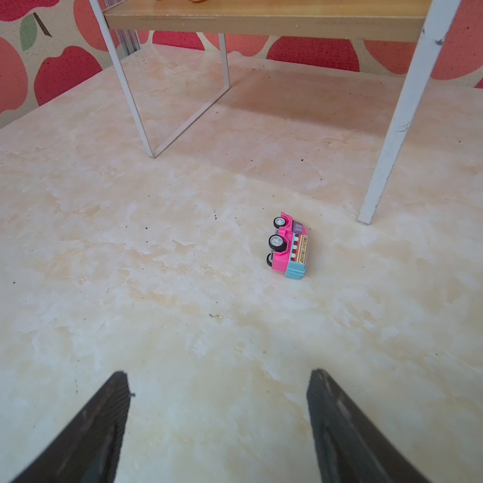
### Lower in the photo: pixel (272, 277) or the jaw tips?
the jaw tips

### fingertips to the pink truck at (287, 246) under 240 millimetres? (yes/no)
yes

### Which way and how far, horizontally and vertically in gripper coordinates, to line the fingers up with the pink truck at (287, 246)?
right: 61 millimetres and down: 27 millimetres

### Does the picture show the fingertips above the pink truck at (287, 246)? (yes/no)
no

